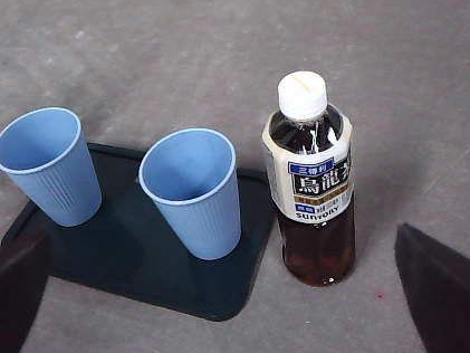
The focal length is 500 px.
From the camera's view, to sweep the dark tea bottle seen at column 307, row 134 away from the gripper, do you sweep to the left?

No.

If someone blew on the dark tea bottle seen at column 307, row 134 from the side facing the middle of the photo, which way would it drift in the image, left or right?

Right.

